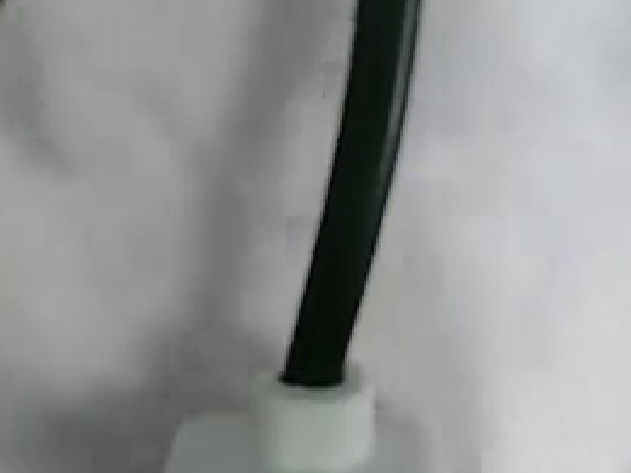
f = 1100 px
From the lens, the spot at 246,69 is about 11.2 cm away.
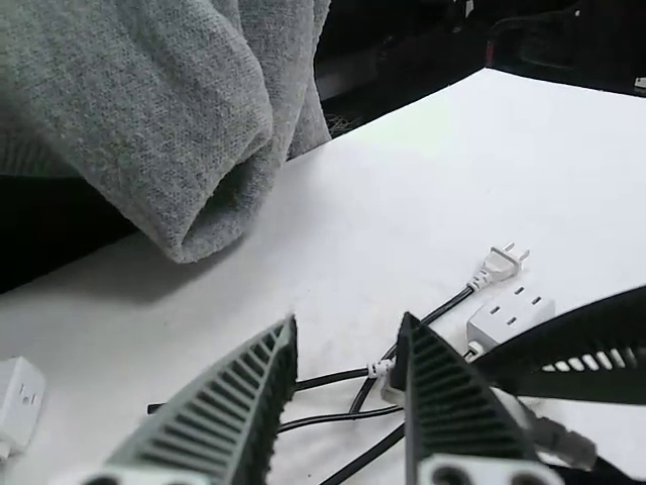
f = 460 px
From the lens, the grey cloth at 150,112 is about 28.0 cm away.
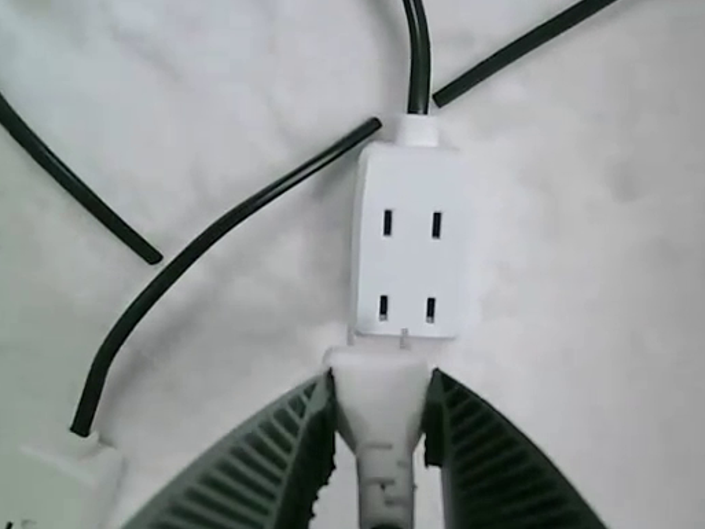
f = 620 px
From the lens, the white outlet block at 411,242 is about 16.1 cm away.
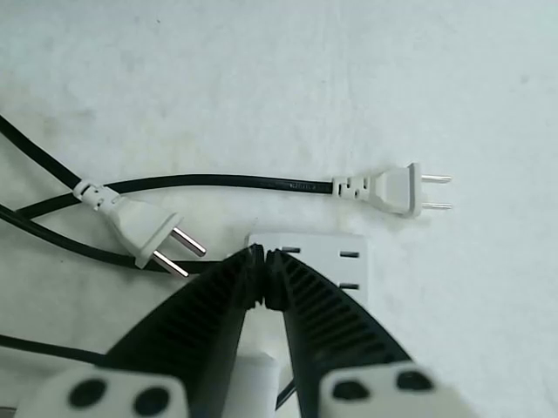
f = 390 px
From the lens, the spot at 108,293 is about 15.5 cm away.
